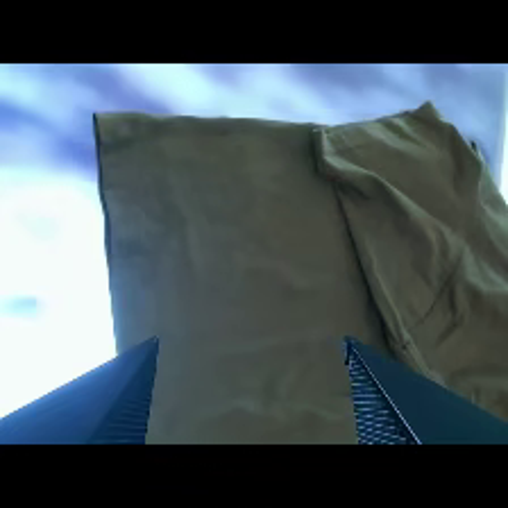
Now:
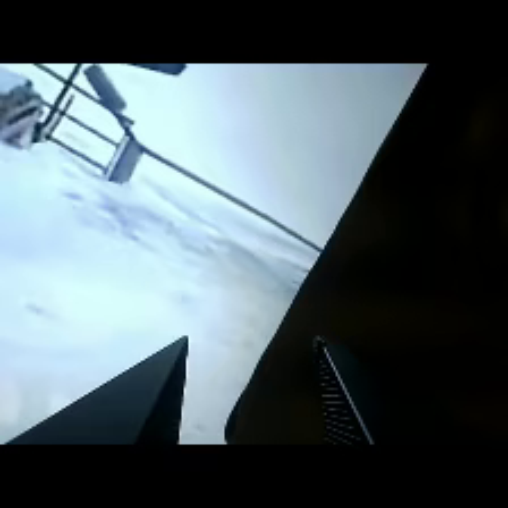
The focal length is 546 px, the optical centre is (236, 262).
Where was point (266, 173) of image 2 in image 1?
[63, 214]
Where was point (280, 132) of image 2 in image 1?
[66, 185]
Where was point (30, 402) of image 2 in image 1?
out of view
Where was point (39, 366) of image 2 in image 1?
out of view
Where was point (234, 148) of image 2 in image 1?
[34, 202]
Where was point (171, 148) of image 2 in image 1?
out of view
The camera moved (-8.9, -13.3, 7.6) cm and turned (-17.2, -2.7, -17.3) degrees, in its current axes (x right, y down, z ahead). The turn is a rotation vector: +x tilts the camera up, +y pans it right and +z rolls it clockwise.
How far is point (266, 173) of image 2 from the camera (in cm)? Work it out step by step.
In image 1: (63, 214)
Lens distortion: small
With the camera's turn undone = (63, 214) rotated by (17.2, 2.7, 17.3) degrees = (126, -8)
Shift in y = -8 − 173 = -181 px
Pixels from centre = -8 − 262 = -270 px
Depth = (focal length × move down − pixels from centre × move ahead) ÷ shift = (546 × (-13.3) − (-270) × 7.6) ÷ (-181) = (-7261.8 − (-2052)) ÷ (-181) = -5209.8 ÷ (-181) = 28.8 cm
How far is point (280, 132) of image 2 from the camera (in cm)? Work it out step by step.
In image 1: (66, 185)
Lens distortion: small
With the camera's turn undone = (66, 185) rotated by (17.2, 2.7, 17.3) degrees = (136, -41)
Shift in y = -41 − 132 = -173 px
Pixels from centre = -41 − 262 = -303 px
Depth = (focal length × move down − pixels from centre × move ahead) ÷ shift = (546 × (-13.3) − (-303) × 7.6) ÷ (-173) = (-7261.8 − (-2302.8)) ÷ (-173) = -4959 ÷ (-173) = 28.7 cm
